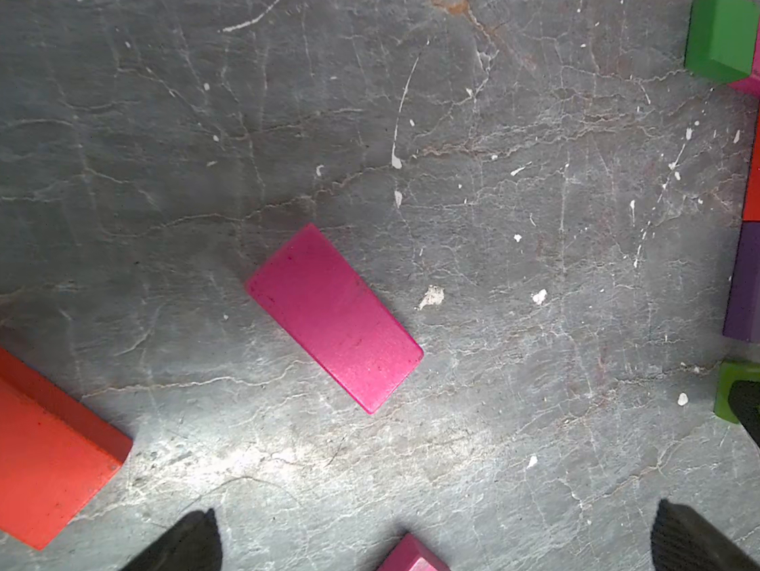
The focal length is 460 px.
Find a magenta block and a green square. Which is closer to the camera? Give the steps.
Magenta block: at (310, 290), depth ≈ 14.8 cm
Green square: at (725, 16), depth ≈ 20.7 cm
Depths: 14.8 < 20.7
Answer: magenta block
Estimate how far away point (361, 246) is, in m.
0.17
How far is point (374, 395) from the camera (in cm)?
16.0
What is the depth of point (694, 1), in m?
0.21
